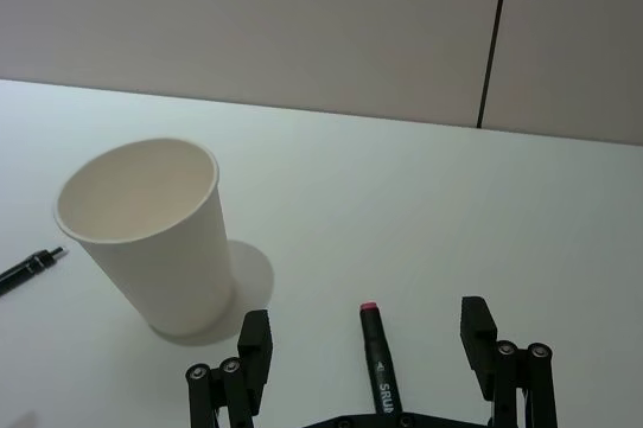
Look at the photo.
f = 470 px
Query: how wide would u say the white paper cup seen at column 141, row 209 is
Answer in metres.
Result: 0.080 m
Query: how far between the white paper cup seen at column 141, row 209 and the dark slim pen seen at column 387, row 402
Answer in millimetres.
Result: 192 mm
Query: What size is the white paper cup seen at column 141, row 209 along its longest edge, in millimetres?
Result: 122 mm
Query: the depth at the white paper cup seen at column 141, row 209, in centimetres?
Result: 29.9 cm
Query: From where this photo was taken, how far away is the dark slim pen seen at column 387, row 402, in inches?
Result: 10.4 in
